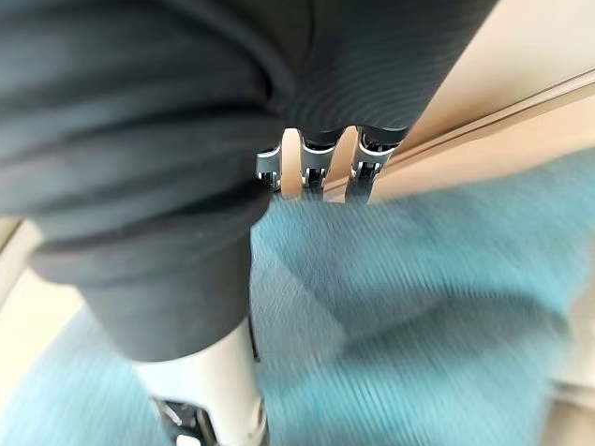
- the spot at (25, 379) depth: 4.3 in.
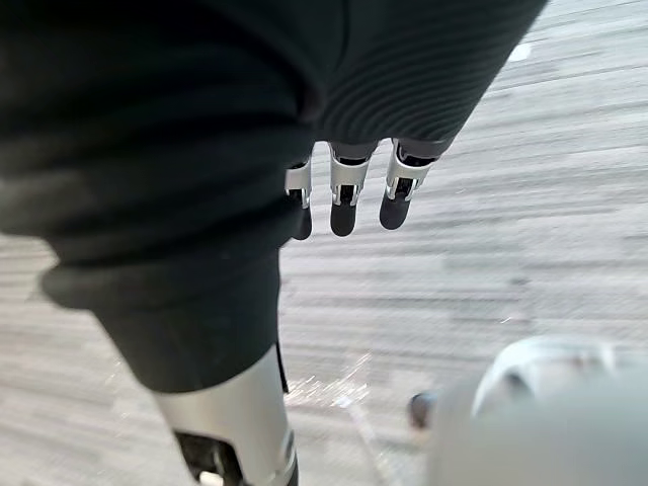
- the spot at (20, 375) depth: 33.4 in.
